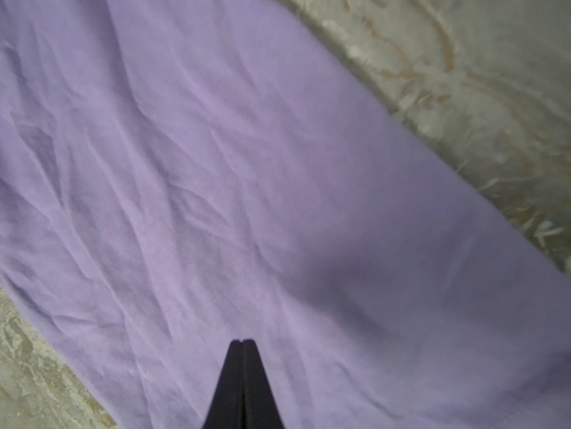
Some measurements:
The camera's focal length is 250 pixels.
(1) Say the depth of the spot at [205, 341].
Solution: The spot at [205, 341] sits about 14.0 cm away.
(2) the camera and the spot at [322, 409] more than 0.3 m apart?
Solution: No.
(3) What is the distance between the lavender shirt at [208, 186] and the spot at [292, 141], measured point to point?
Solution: 4.8 cm
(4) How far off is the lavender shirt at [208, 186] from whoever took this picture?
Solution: About 12.9 cm.
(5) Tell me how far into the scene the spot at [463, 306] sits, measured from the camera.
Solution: It's roughly 13.5 cm from the lens.
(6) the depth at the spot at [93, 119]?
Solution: That's 12.5 cm.
